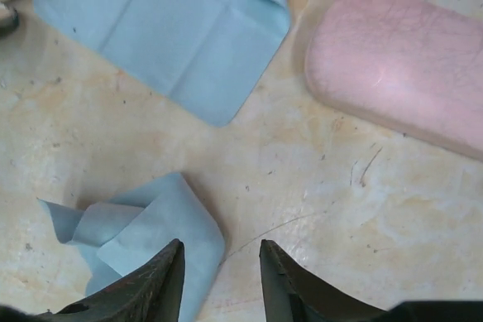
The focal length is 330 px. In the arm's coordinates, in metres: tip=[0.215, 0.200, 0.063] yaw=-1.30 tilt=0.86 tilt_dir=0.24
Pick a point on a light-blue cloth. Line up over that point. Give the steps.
Light-blue cloth: at (119, 233)
Where the gripper would land: (223, 234)
Offset right in the image ≈ -0.053 m
Offset up in the image ≈ 0.003 m
Image right, in the arm's axes = (cos(yaw), sin(yaw)) = (cos(-1.30), sin(-1.30)) = (0.267, -0.964)
Image up, in the arm's axes = (-sin(yaw), cos(yaw)) = (0.964, 0.267)
Move = offset right × image right + offset up × image up = -0.053 × (0.267, -0.964) + 0.003 × (0.964, 0.267) = (-0.011, 0.052) m
New position = tip + move = (0.215, 0.200) + (-0.011, 0.052) = (0.204, 0.252) m
Distance to move = √((-0.011)² + 0.052²) = 0.053 m
Lined up before the move (within 0.02 m)? 0.053 ≥ 0.02, so no
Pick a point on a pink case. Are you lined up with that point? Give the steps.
Pink case: at (408, 65)
Where the gripper would land: (223, 234)
Offset right in the image ≈ 0.093 m
Offset up in the image ≈ 0.089 m
Image right, in the arm's axes = (cos(yaw), sin(yaw)) = (cos(-1.30), sin(-1.30)) = (0.267, -0.964)
Image up, in the arm's axes = (-sin(yaw), cos(yaw)) = (0.964, 0.267)
Move = offset right × image right + offset up × image up = 0.093 × (0.267, -0.964) + 0.089 × (0.964, 0.267) = (0.111, -0.066) m
New position = tip + move = (0.215, 0.200) + (0.111, -0.066) = (0.326, 0.134) m
Distance to move = √(0.111² + (-0.066)²) = 0.129 m
Lined up (within 0.02 m)? 0.129 ≥ 0.02, so no
